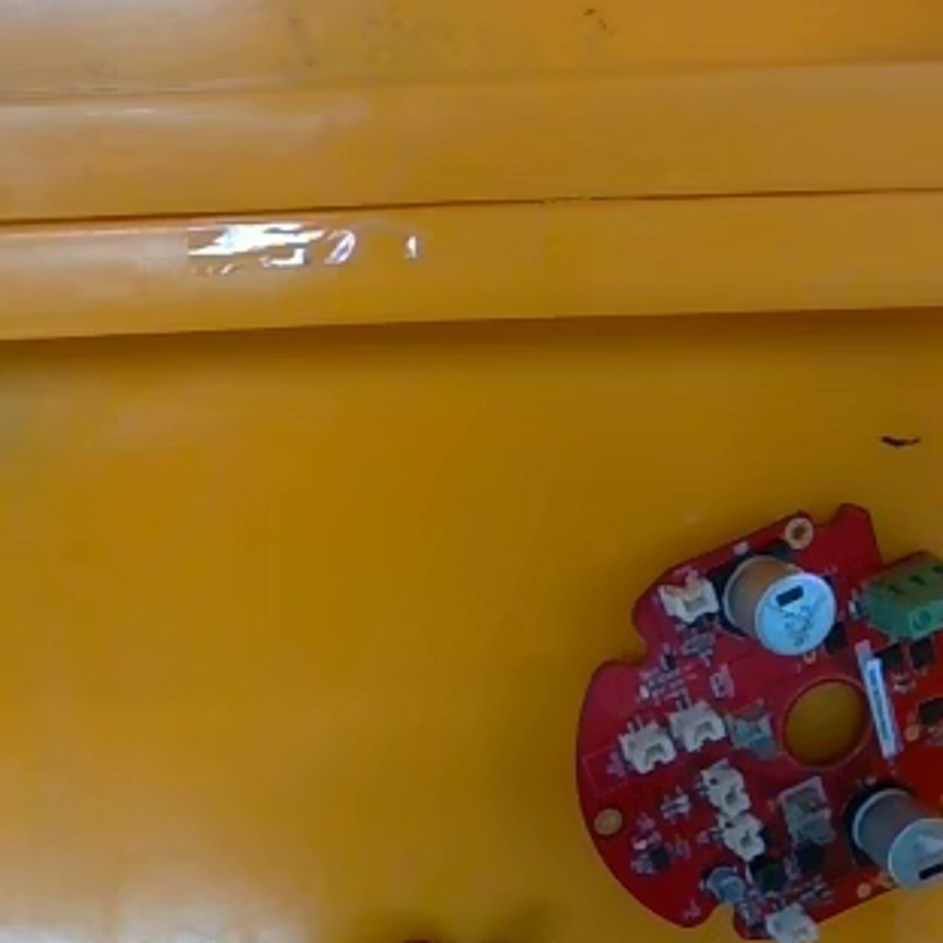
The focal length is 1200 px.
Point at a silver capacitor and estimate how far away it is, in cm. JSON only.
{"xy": [908, 841], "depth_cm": 23.9}
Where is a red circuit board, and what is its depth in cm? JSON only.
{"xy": [929, 720], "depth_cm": 25.0}
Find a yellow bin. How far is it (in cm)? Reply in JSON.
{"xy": [156, 383], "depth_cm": 23.1}
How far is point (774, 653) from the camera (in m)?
0.239
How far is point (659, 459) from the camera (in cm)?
23.5
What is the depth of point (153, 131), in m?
0.156
